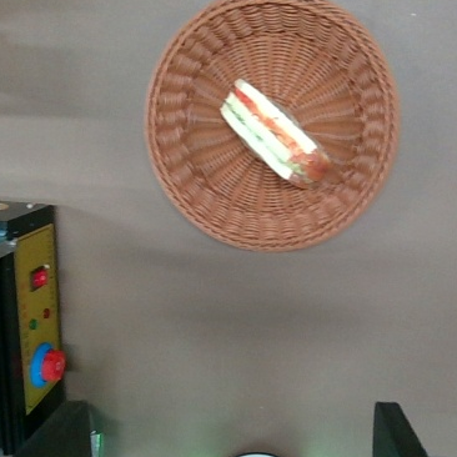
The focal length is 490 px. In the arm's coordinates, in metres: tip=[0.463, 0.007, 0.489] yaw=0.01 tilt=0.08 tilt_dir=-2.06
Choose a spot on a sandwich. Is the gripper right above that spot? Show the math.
Sandwich: at (275, 135)
Going straight down, the gripper lands at: (274, 208)
Error right in the picture ≈ 0.004 m
Error up in the picture ≈ 0.091 m
Picture right, in the arm's axes = (cos(yaw), sin(yaw)) = (cos(0.01), sin(0.01)) = (1.000, 0.010)
Picture up, in the arm's axes = (-sin(yaw), cos(yaw)) = (-0.010, 1.000)
Move = error right * picture right + error up * picture up = 0.004 * (1.000, 0.010) + 0.091 * (-0.010, 1.000) = (0.003, 0.091) m
New position = tip + move = (0.463, 0.007) + (0.003, 0.091) = (0.466, 0.098) m
Length of the move = sqrt(0.003^2 + 0.091^2) = 0.091 m
Lined up (within 0.02 m)? 0.091 >= 0.02, so no
